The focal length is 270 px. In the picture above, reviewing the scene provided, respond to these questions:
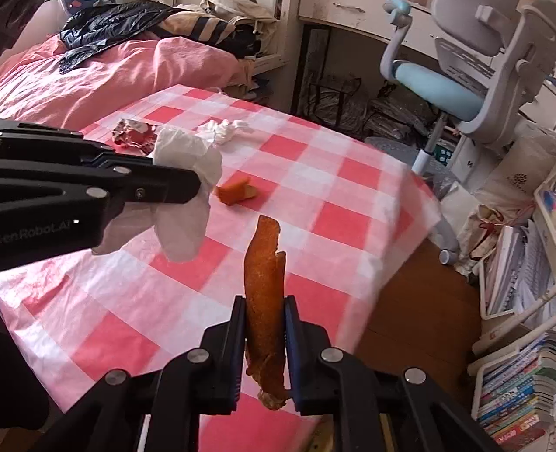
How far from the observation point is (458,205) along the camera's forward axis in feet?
2.45

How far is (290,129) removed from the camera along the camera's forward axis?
415 millimetres

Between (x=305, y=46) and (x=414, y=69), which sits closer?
(x=414, y=69)

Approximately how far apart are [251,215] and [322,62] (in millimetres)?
1562

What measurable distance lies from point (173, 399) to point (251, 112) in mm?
460

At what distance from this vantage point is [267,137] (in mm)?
391

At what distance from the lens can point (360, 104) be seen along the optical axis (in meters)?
1.28

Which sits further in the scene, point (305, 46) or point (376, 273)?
point (305, 46)

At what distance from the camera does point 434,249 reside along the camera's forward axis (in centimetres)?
84.9

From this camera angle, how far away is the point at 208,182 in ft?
0.45

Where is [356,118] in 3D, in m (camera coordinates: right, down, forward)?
(0.423, -0.576, 1.312)

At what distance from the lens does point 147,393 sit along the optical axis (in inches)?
2.38

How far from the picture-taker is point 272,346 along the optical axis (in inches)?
3.88

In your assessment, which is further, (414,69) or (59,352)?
(414,69)

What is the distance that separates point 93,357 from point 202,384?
0.15 m

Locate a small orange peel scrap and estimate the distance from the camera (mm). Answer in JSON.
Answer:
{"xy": [237, 190], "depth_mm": 278}

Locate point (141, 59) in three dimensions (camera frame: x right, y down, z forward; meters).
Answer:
(-0.337, -0.430, 0.523)

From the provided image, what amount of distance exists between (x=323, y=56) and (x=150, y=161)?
1.67 metres
